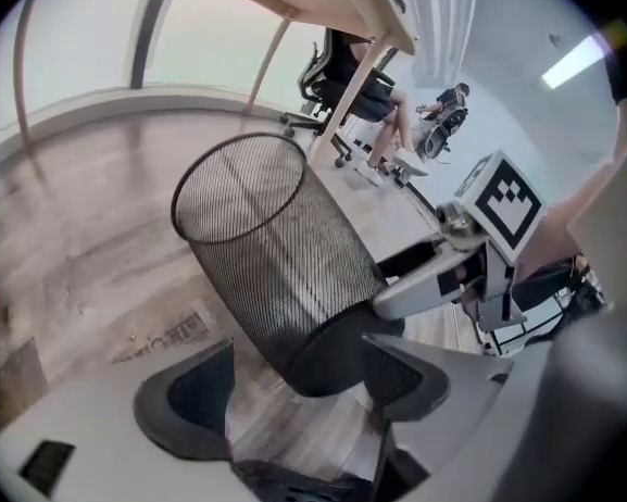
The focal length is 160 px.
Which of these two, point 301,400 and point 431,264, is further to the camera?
point 301,400

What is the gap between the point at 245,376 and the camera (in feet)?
0.65

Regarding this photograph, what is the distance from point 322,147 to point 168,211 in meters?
0.73

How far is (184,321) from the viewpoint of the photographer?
196 millimetres

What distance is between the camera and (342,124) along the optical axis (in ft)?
3.49

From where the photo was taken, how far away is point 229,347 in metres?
0.07

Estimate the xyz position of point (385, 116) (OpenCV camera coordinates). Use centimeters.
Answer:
(51.0, -92.7, 91.9)

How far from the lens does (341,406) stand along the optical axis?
23.4 cm

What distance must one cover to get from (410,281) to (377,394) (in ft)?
0.31

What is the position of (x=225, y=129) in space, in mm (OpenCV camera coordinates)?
(-403, -583, 612)

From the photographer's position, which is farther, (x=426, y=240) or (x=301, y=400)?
(x=301, y=400)

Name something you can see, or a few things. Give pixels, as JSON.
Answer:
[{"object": "wastebasket", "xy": [271, 262]}]

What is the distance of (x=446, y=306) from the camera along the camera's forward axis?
74.7 cm

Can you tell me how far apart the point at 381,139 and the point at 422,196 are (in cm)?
235.5

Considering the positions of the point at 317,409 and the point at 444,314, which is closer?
the point at 317,409

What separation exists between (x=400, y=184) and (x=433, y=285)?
9.255 feet

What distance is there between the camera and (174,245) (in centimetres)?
24.8

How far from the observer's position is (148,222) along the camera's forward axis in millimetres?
236
